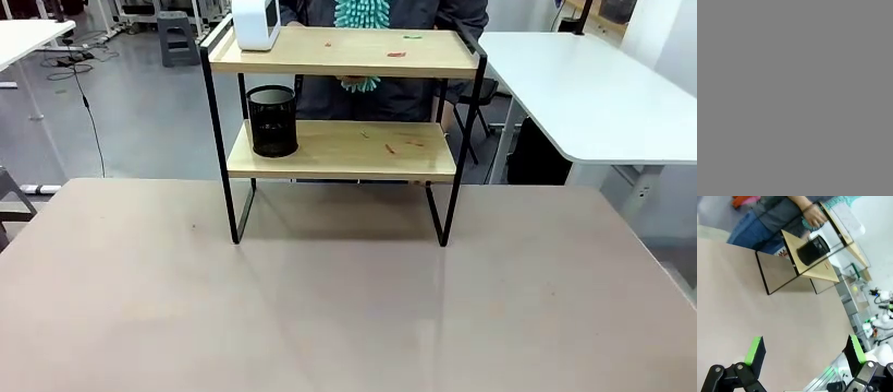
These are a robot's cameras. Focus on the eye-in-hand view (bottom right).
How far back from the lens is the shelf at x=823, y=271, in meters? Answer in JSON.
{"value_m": 0.668}

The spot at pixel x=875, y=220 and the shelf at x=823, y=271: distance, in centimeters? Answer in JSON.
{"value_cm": 292.7}

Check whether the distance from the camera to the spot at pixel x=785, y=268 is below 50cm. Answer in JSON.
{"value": false}

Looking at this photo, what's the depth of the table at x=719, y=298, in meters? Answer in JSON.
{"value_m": 0.393}

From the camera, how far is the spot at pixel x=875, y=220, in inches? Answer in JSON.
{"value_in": 102.7}

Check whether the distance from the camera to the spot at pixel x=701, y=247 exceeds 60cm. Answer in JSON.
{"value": false}

